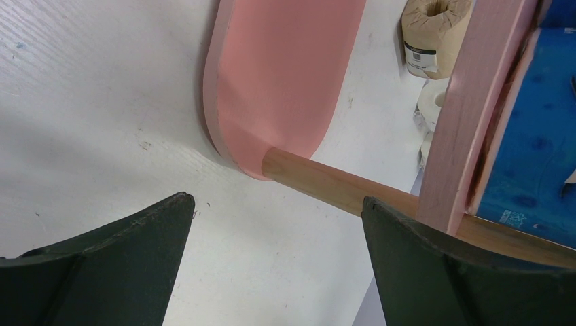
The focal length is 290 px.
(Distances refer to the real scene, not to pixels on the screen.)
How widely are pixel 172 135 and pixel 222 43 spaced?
7.9cm

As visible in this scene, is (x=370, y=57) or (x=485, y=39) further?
(x=370, y=57)

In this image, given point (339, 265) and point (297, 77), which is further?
point (339, 265)

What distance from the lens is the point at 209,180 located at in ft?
0.888

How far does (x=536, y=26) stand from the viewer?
0.154 m

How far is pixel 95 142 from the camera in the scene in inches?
7.35

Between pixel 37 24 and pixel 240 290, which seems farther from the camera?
pixel 240 290

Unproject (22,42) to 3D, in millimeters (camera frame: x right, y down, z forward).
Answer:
(-134, -63, 147)

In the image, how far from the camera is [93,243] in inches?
3.17

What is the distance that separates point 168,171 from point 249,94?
3.55 inches

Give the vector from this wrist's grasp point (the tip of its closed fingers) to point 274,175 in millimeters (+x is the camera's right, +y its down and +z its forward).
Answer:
(-6, -9, 121)

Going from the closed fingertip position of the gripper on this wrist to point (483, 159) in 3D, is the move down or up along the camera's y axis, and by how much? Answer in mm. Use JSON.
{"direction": "up", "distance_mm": 21}

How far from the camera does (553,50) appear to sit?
0.132 metres

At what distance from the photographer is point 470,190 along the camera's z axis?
0.516 feet

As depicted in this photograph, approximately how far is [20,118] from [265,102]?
0.163 m

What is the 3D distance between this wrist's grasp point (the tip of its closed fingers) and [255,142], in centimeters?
12.1

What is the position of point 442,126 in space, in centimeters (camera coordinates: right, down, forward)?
(6.4, -1.6, 12.0)

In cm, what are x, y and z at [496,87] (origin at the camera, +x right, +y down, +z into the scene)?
(8.5, -3.2, 11.8)

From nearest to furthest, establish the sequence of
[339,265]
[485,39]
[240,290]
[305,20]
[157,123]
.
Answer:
1. [485,39]
2. [157,123]
3. [305,20]
4. [240,290]
5. [339,265]

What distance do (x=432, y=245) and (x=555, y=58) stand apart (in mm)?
116

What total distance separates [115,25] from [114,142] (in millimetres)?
73

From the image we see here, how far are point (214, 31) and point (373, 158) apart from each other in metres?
0.439

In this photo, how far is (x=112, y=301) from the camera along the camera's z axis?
3.22 inches

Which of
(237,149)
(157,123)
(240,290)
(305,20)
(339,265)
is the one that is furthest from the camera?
(339,265)

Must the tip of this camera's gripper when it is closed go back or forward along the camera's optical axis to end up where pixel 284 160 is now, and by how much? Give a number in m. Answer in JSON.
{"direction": "forward", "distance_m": 0.115}

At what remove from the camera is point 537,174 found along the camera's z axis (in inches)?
5.17

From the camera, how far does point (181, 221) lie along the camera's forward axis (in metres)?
0.134
